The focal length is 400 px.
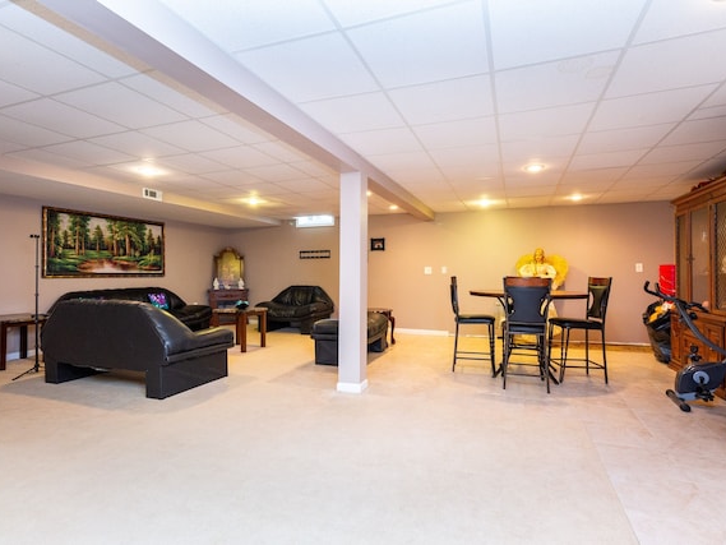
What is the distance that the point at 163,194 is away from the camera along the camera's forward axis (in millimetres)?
5786

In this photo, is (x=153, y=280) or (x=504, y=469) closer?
(x=504, y=469)

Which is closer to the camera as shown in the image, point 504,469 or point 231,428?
point 504,469

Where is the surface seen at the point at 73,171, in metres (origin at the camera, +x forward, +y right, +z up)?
(4.56, -3.20, 1.12)

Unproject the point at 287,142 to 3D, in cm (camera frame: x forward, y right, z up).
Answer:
(306, -56, 98)

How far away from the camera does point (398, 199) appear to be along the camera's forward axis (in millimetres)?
5314

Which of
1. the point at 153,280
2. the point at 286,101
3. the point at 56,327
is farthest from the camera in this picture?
the point at 153,280

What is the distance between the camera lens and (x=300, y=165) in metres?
4.35

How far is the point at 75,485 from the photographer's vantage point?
219cm

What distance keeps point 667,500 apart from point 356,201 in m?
3.04

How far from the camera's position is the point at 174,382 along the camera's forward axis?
12.4ft

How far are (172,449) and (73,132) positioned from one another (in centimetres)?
264

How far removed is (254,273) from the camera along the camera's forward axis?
903cm

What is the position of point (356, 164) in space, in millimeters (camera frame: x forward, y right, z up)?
(3813, -56, 1025)

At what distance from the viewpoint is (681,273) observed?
4586mm

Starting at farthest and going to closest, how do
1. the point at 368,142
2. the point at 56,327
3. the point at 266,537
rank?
the point at 56,327 → the point at 368,142 → the point at 266,537

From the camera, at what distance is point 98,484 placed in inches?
86.8

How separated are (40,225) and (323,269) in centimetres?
463

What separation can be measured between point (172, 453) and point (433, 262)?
566cm

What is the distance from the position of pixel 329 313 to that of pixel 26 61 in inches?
249

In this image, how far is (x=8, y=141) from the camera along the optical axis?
3551 mm

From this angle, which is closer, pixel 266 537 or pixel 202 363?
pixel 266 537

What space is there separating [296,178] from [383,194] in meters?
1.07
